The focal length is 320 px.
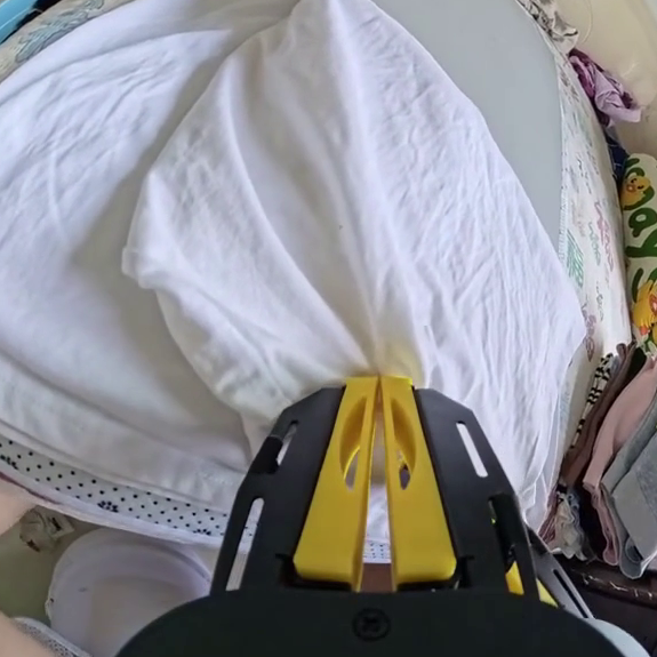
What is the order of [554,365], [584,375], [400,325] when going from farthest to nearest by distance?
[584,375] > [554,365] > [400,325]

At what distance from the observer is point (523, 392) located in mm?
288

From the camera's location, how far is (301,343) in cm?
16.2

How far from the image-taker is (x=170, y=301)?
12.4 centimetres

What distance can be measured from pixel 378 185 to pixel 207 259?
0.114 metres

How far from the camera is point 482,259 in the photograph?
0.254m

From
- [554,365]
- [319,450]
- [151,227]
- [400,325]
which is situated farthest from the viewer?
[554,365]

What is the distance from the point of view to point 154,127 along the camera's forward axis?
13.6cm

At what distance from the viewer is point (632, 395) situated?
43.3cm

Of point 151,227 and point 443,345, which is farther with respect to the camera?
point 443,345

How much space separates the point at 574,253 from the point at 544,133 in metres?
0.242

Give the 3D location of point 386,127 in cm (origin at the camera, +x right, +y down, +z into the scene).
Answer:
(3.5, -14.0, 19.8)

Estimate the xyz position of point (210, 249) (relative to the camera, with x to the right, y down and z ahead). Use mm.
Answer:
(-53, -36, 140)

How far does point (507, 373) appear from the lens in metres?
0.271

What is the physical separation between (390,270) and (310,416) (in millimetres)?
110

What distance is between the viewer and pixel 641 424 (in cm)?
38.5

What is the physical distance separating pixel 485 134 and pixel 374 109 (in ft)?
0.424

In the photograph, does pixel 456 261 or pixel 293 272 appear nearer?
pixel 293 272

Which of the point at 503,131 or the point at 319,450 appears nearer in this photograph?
the point at 319,450

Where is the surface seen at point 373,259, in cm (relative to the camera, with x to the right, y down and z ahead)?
(2.5, -3.9, 18.1)

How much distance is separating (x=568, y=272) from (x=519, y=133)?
0.844 ft

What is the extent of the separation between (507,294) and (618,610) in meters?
1.019

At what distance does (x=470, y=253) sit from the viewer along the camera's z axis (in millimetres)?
244
